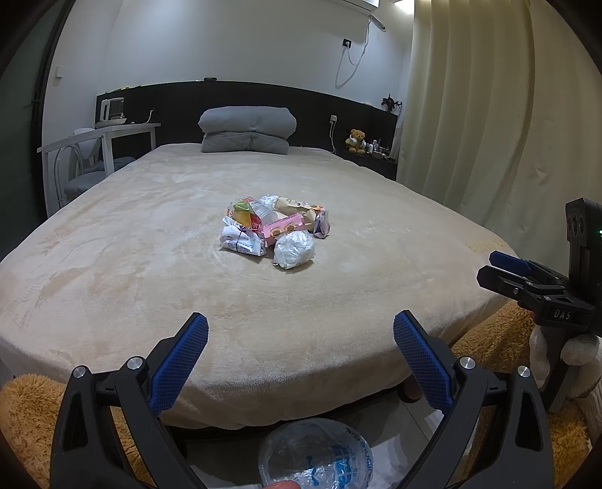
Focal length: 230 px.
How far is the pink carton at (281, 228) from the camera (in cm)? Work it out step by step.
Real size: about 6.3 cm
Edges: (264, 236), (303, 220)
Apparent size = sqrt((303 - 264)^2 + (236 - 220)^2) = 42 px
Distance from the camera = focal length * real size / apparent size = 230 * 6.3 / 42 = 34.5 cm
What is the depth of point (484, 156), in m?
1.094
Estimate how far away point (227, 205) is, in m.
0.520
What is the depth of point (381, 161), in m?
2.112
